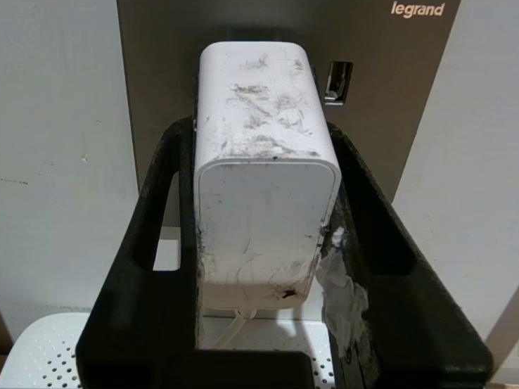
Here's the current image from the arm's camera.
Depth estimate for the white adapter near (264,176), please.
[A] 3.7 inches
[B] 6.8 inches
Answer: A
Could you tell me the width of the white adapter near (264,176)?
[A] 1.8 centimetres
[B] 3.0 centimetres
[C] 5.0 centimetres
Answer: B
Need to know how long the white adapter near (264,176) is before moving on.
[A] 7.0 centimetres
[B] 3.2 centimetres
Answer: A
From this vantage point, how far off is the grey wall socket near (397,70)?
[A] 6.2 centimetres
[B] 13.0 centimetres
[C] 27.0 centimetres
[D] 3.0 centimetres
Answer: B
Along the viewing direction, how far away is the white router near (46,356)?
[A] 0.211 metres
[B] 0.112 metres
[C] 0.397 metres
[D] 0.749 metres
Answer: A
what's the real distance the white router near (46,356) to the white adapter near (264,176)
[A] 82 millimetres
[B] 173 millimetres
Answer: B
